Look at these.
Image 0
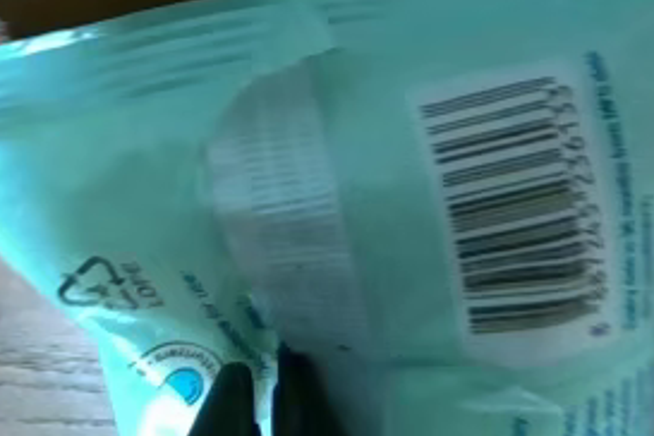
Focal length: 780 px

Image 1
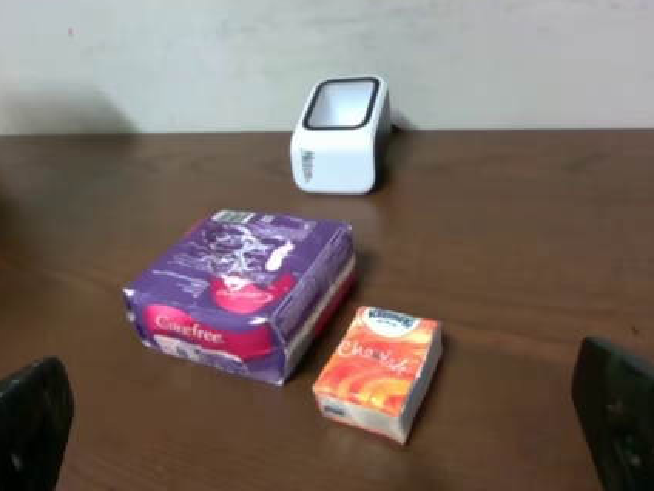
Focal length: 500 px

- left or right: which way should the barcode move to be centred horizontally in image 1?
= right
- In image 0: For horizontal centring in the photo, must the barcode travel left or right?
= left
